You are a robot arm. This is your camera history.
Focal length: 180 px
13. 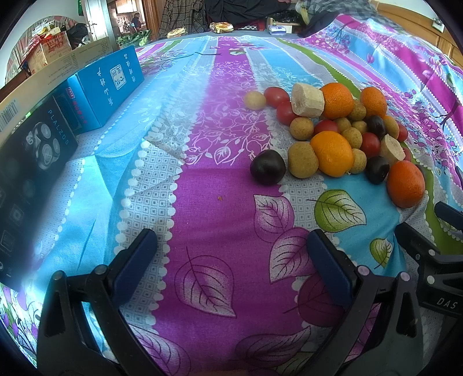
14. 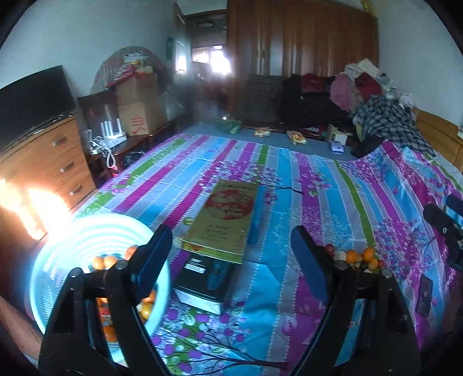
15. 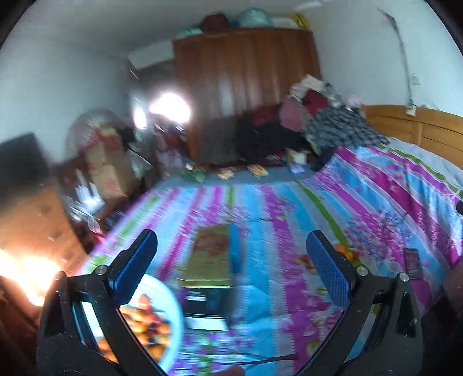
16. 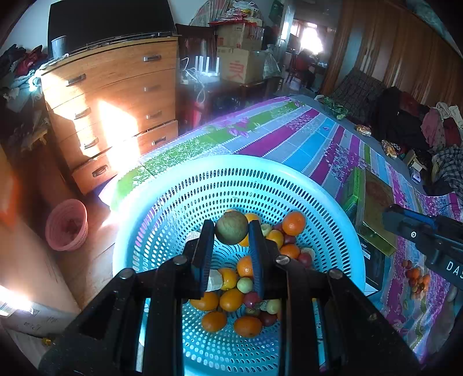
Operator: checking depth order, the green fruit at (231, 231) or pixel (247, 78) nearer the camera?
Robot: The green fruit at (231, 231)
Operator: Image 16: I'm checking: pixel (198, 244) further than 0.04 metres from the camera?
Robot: Yes
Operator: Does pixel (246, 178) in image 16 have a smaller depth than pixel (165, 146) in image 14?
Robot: Yes
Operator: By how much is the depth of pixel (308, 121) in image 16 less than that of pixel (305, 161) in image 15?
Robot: 0.809 metres
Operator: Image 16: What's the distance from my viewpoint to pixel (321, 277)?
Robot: 0.065 metres
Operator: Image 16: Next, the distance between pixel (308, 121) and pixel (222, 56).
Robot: 1.054 metres
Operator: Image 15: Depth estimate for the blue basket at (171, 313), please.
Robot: 0.294 metres
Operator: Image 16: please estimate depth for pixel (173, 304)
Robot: 0.050 metres
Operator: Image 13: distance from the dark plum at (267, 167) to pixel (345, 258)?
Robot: 0.075 metres
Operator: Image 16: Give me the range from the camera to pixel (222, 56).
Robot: 1.285 metres
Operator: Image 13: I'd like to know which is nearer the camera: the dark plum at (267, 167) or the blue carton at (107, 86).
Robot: The dark plum
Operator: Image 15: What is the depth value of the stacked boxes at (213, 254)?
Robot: 0.465 metres
